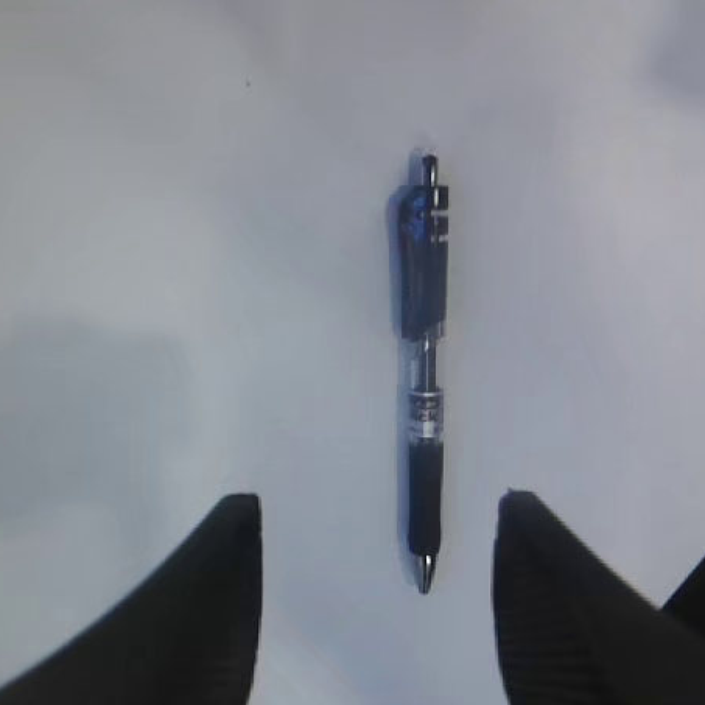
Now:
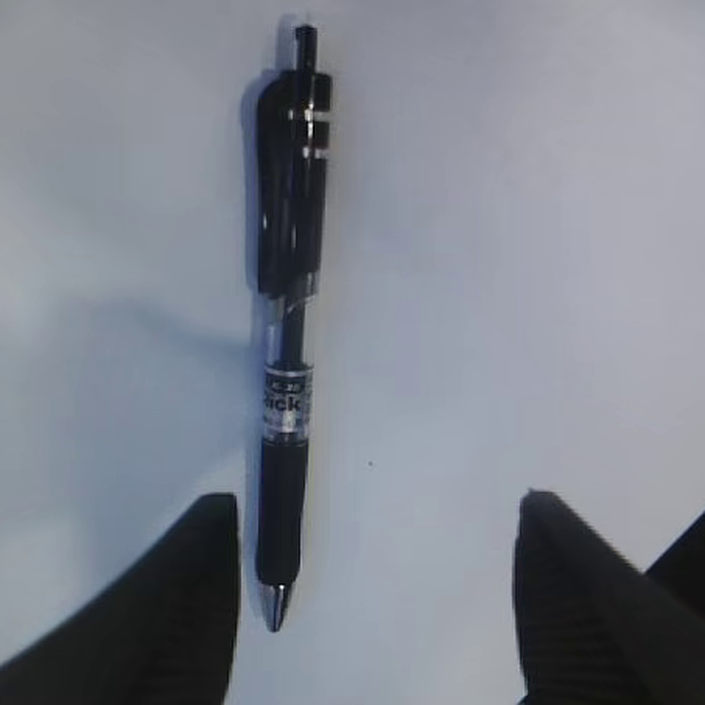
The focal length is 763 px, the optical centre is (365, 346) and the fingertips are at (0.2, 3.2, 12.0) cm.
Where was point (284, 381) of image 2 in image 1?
[424, 400]
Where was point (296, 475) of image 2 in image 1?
[435, 469]
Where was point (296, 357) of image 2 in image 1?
[432, 382]
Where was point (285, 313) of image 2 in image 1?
[423, 351]
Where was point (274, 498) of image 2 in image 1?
[419, 487]
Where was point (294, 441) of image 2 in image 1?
[433, 443]
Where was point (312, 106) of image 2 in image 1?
[436, 207]
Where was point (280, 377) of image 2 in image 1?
[421, 397]
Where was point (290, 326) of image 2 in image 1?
[426, 360]
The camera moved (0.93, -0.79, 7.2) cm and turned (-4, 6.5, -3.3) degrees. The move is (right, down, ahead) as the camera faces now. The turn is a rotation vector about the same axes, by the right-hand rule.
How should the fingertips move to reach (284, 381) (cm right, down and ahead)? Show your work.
In image 1: (424, 400)
Lens distortion: small
Without the rotation = (424, 400) rotated by (4, -6.5, 3.3) degrees = (336, 347)
Shift in x = 336 − 284 = 52 px
Pixels from centre = 336 − 365 = -29 px
Depth = (focal length × move right − pixels from centre × move ahead) ÷ shift = (763 × 0.93 − (-29) × 7.2) ÷ 52 = (709.59 − (-208.8)) ÷ 52 = 918.39 ÷ 52 = 17.7 cm
Right of the camera = (x − centre x) × depth ÷ focal length = (284 − 365) × 17.7 ÷ 763 = -1.9 cm
Down from the camera = (y − centre y) × depth ÷ focal length = (381 − 346) × 17.7 ÷ 763 = 0.8 cm
Offset = (right, down, depth) − fingertips = (-1.9, 0.8, 17.7) − (0.2, 3.2, 12.0) = (-2.1, -2.4, 5.7) cm
Would closing now pinch that exact spot? no
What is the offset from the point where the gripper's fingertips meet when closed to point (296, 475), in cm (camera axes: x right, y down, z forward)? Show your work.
In image 1: (435, 469)
Lens distortion: small
Without the rotation = (435, 469) rotated by (4, -6.5, 3.3) degrees = (342, 416)
Shift in y = 416 − 475 = -59 px
Pixels from centre = 416 − 346 = 70 px
Depth = (focal length × move down − pixels from centre × move ahead) ÷ shift = (763 × (-0.79) − 70 × 7.2) ÷ (-59) = (-602.77 − 504) ÷ (-59) = -1106.77 ÷ (-59) = 18.8 cm
Right of the camera = (x − centre x) × depth ÷ focal length = (296 − 365) × 18.8 ÷ 763 = -1.7 cm
Down from the camera = (y − centre y) × depth ÷ focal length = (475 − 346) × 18.8 ÷ 763 = 3.2 cm
Offset = (right, down, depth) − fingertips = (-1.7, 3.2, 18.8) − (0.2, 3.2, 12.0) = (-1.9, 0.0, 6.8) cm
Would closing now pinch that exact spot? no
